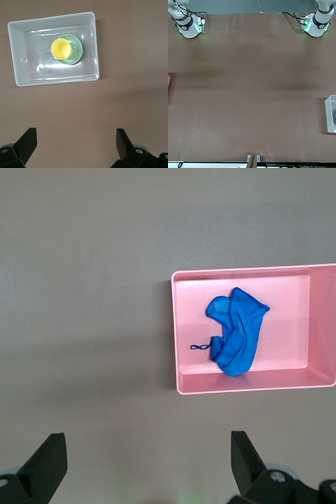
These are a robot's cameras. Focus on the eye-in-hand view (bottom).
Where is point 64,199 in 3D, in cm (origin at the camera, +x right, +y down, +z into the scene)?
(-21.9, -29.0, 58.7)

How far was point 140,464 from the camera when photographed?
68.3 centimetres

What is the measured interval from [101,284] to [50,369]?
0.230m

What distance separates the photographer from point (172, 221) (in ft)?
1.949

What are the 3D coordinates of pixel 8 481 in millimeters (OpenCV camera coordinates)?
(-61, 55, 105)

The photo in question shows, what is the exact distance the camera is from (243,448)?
0.425ft

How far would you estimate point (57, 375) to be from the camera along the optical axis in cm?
64.9

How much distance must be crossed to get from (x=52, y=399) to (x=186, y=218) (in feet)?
1.679

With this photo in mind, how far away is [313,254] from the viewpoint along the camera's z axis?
604 millimetres

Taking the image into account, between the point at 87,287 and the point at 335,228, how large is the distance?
55.1 cm

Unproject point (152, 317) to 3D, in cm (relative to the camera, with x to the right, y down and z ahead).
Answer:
(-3.4, -4.2, 62.7)

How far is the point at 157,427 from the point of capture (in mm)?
668

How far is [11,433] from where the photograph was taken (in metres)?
0.671

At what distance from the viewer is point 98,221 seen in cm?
59.4

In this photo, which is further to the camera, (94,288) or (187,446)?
(187,446)

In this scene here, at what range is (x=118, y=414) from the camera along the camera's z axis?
66.3cm

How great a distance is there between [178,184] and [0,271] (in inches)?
16.92

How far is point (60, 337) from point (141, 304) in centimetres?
19.9

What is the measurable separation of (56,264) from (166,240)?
0.246 metres

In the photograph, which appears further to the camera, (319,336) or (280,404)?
(280,404)

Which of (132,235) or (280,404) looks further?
(280,404)
